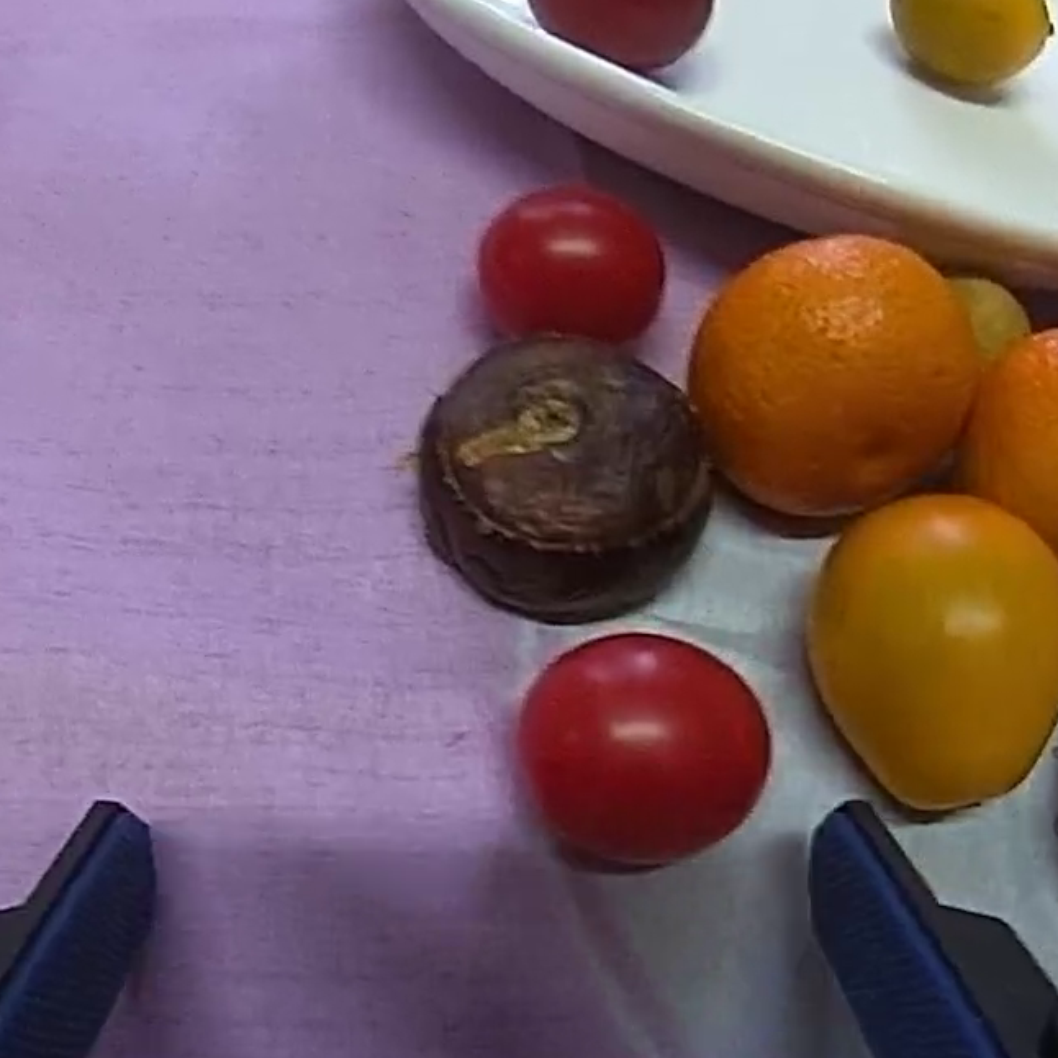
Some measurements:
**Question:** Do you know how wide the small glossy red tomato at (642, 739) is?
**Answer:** around 2.8 cm

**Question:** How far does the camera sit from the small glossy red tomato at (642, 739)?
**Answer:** around 10.9 cm

